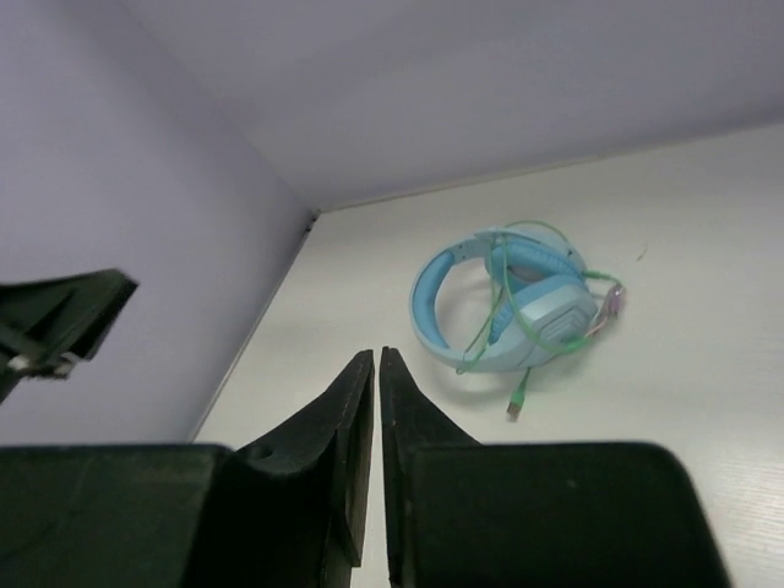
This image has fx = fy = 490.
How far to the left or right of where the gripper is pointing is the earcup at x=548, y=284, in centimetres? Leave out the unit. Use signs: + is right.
16.4

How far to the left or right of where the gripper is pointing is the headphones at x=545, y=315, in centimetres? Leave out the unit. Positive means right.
15.5

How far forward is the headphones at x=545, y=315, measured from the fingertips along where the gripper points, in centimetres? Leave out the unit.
21.1

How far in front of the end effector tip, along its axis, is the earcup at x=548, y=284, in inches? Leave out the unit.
9.7

